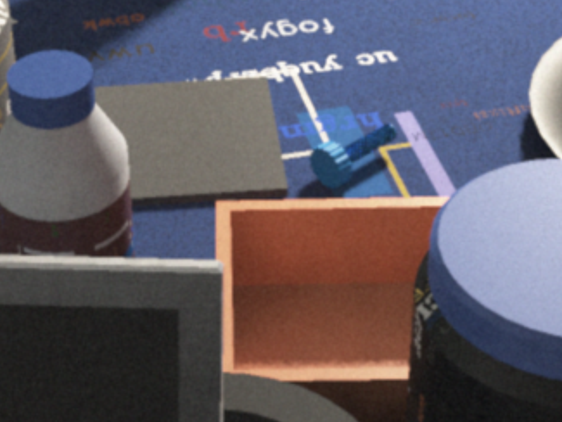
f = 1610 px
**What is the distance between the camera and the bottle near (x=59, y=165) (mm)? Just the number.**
551

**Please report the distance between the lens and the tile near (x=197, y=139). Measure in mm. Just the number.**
704

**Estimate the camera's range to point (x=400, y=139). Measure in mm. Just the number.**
712

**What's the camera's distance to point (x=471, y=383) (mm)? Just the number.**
431

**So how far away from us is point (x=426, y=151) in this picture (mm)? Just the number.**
705

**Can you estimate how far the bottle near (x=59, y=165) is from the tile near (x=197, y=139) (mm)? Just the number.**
159

